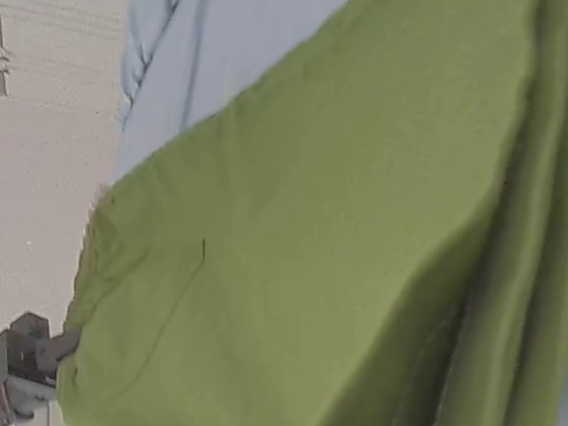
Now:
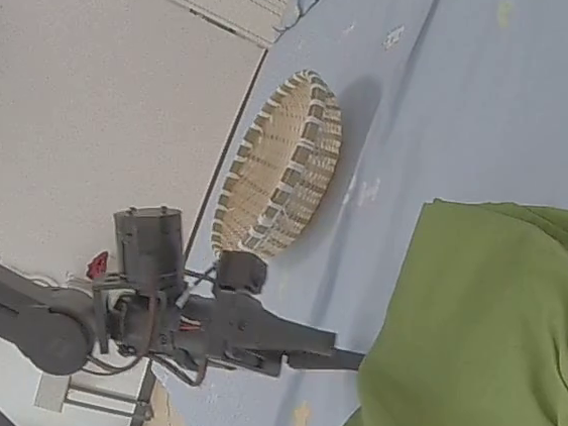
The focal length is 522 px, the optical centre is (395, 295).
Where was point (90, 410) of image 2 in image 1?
out of view
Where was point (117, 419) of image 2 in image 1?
out of view
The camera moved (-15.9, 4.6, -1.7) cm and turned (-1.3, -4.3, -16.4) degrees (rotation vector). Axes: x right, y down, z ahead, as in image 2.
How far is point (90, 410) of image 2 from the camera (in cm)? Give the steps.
In image 1: out of view, so can't triangulate
Depth ≈ 322.9 cm
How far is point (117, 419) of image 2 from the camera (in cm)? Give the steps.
In image 1: out of view, so can't triangulate
Depth ≈ 334.0 cm
